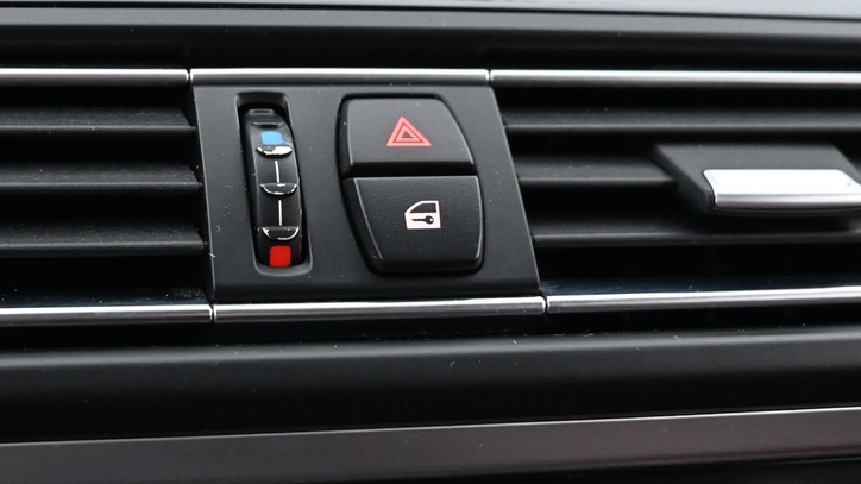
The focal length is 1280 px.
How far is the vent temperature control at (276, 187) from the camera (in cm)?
20.4
